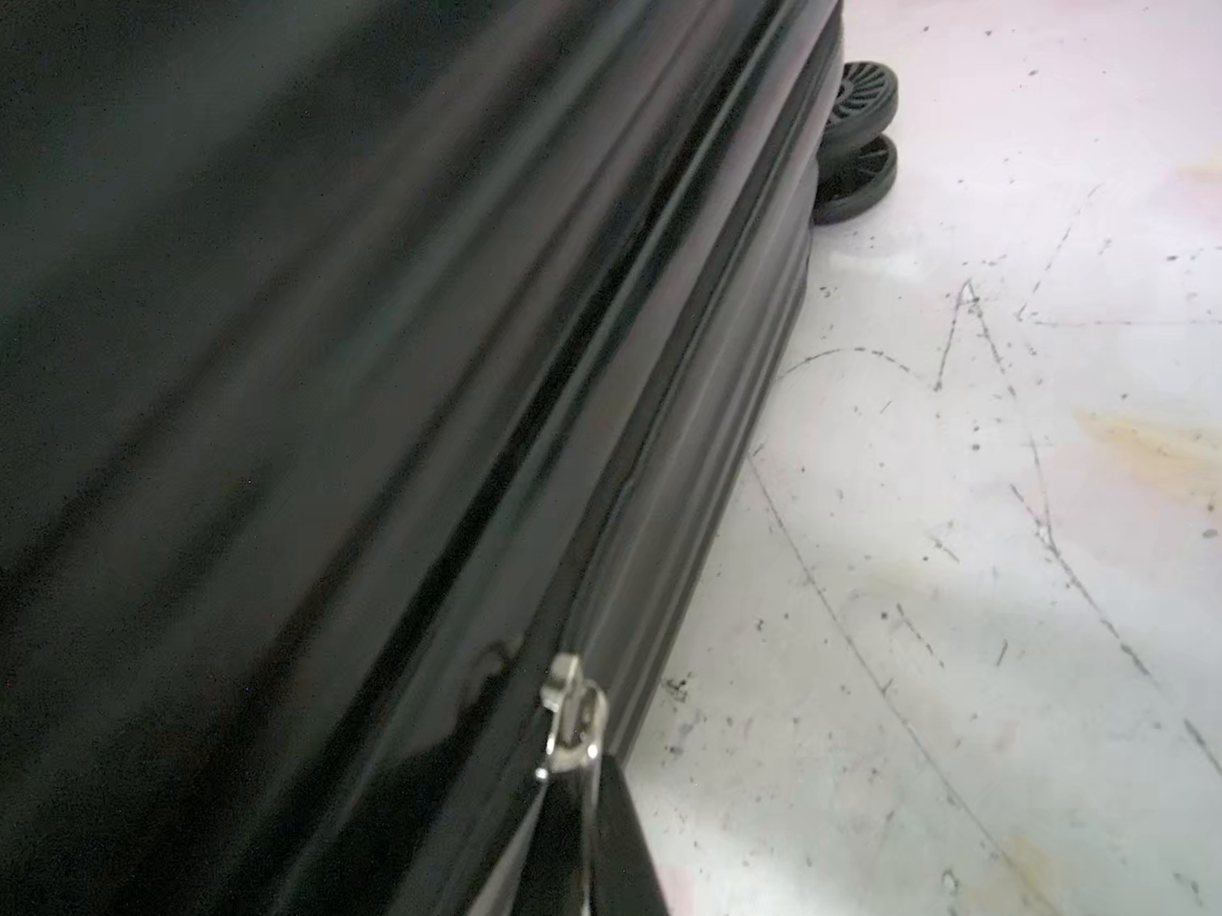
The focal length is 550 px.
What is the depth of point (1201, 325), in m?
0.18
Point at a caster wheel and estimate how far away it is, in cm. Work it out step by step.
Pixel: (864, 107)
Opposite edges: (849, 153), (878, 63)
Span in pixels = sqrt((878 - 849)^2 + (153 - 63)^2) = 95 px
Actual span: about 4.1 cm
Depth = focal length * actual span / span in pixels = 550 * 4.1 / 95 = 23.7 cm
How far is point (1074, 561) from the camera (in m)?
0.17
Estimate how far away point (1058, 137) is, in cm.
22.7
